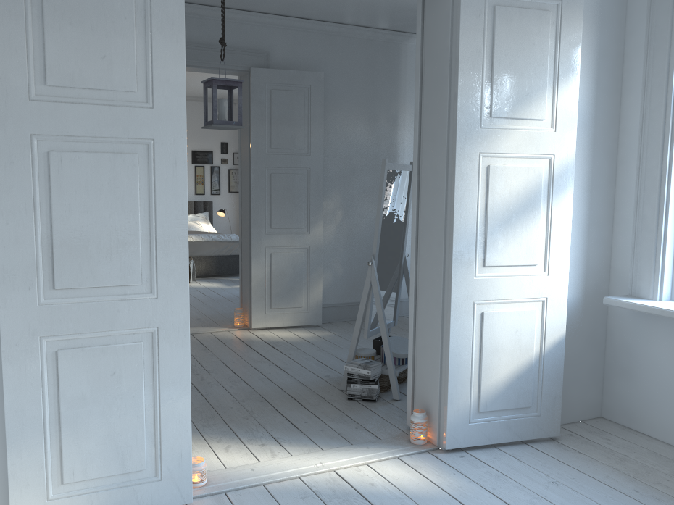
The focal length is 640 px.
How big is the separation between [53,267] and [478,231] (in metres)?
1.90

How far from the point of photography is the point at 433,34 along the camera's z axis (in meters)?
3.18

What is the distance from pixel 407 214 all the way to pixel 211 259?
536cm

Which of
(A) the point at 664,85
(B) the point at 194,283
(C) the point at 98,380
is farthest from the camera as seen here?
(B) the point at 194,283

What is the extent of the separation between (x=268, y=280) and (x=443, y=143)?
309 centimetres

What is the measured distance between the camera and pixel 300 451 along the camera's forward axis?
126 inches

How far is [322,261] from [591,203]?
293cm

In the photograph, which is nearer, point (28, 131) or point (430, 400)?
point (28, 131)

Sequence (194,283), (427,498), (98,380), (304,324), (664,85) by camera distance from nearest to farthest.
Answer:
(98,380), (427,498), (664,85), (304,324), (194,283)

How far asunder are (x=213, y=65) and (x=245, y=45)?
360mm

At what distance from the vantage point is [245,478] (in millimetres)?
2864

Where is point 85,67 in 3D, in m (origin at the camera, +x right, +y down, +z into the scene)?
(-0.89, -0.66, 2.29)

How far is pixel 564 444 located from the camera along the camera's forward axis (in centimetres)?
332

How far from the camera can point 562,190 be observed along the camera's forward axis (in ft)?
10.6

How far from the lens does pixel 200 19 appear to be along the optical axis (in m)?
5.49

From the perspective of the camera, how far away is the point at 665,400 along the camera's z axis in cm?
336

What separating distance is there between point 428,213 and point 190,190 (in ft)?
27.9

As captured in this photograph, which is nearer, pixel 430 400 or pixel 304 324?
pixel 430 400

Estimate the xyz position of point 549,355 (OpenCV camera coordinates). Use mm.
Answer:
(1099, 532, 3309)

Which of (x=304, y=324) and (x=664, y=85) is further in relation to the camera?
(x=304, y=324)

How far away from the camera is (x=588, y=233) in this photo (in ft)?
11.7

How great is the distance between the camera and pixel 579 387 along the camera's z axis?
12.0 ft

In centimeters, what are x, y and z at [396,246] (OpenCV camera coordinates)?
(39, -4, 430)
